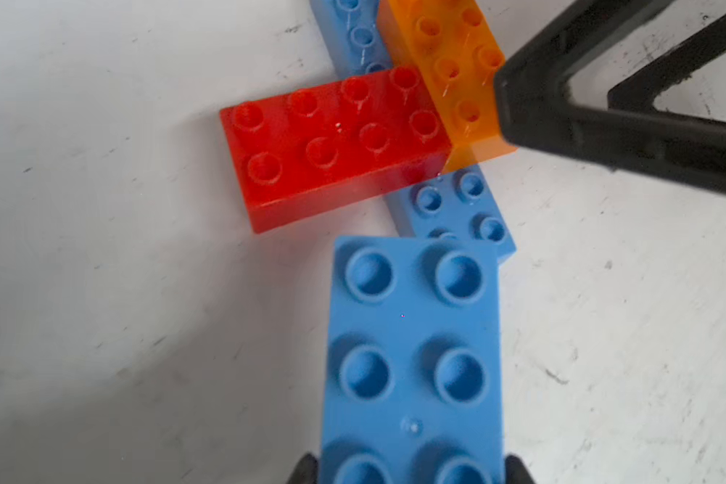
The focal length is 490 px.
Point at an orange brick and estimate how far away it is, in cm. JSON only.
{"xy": [442, 39], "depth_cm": 16.8}
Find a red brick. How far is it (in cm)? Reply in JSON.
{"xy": [331, 144], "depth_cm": 14.6}
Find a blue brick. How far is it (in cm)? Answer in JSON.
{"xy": [411, 350], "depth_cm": 8.7}
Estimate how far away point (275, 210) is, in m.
0.146
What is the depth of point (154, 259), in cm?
16.1
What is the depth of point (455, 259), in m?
0.093
